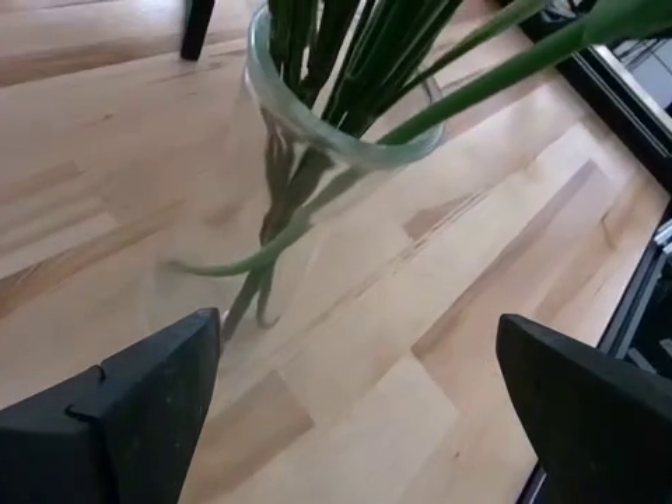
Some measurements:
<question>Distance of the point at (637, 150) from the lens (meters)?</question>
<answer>Approximately 0.522 m</answer>
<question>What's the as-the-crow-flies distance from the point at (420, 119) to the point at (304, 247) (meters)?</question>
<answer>Approximately 0.170 m</answer>
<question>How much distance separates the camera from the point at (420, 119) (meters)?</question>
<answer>Approximately 0.090 m</answer>
